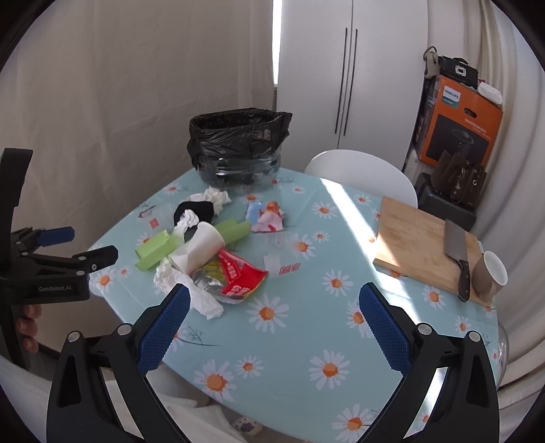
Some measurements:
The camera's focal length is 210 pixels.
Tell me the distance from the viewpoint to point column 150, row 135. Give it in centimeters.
About 63.4 centimeters
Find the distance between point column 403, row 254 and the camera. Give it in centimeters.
About 36.9 centimeters
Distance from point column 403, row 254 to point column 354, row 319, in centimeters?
About 18.5 centimeters
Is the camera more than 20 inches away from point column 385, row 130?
Yes
